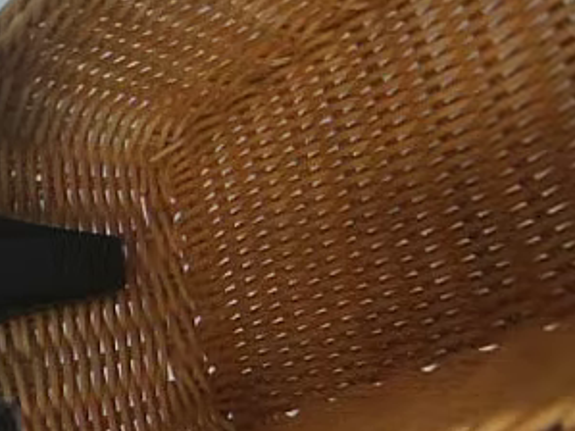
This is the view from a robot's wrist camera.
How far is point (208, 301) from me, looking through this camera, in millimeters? roughly 433 mm
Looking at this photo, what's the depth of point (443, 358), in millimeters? roughly 352 mm
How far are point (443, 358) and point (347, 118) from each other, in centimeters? roughly 10.4 cm
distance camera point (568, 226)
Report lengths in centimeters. roughly 32.0 cm
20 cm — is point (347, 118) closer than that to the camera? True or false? false
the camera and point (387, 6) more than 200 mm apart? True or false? true
